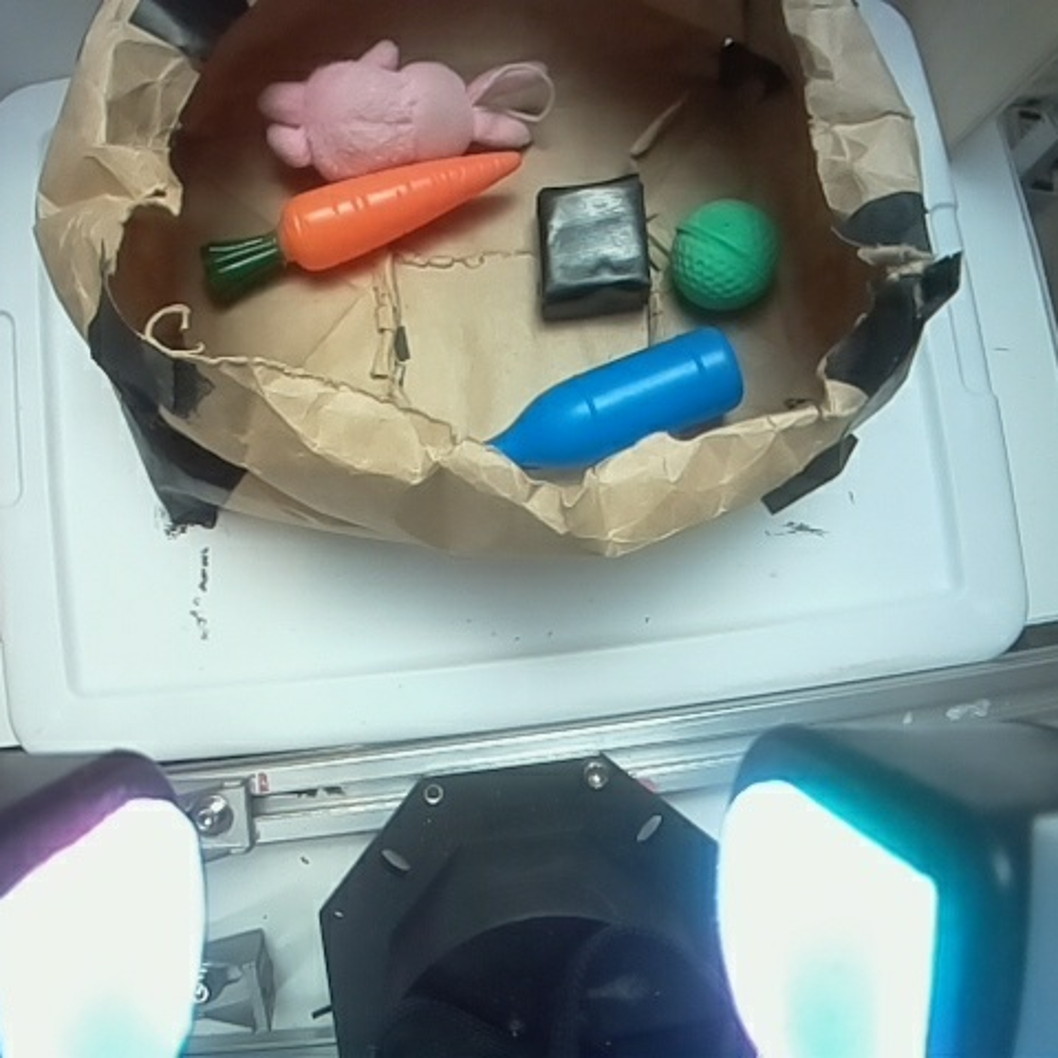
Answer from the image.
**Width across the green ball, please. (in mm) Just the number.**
37

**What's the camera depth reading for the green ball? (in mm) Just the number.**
261

